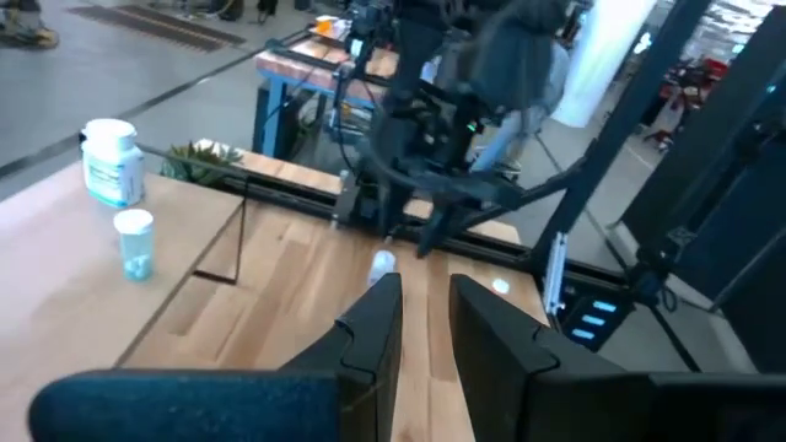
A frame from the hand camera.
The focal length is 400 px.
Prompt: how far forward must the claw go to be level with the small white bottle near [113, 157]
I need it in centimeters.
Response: 29.6 centimeters

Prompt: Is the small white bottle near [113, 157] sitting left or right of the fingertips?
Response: left

